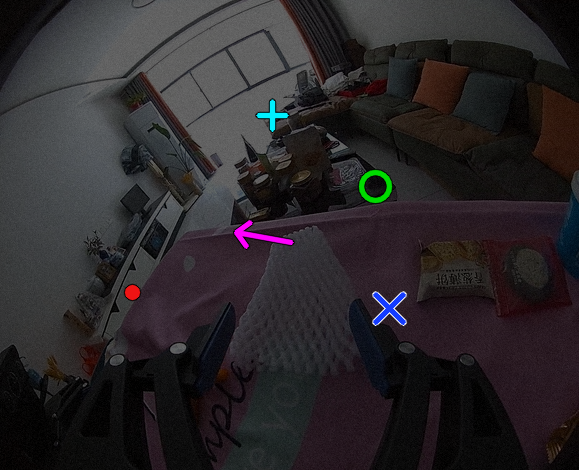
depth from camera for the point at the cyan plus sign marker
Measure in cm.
about 356.5 centimeters
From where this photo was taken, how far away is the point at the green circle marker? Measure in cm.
about 69.3 centimeters
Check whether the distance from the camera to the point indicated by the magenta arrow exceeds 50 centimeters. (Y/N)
N
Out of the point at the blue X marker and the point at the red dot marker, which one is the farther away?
the point at the red dot marker
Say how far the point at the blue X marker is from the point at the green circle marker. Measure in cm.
about 65.7 centimeters
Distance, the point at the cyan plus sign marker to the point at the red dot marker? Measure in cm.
about 368.0 centimeters
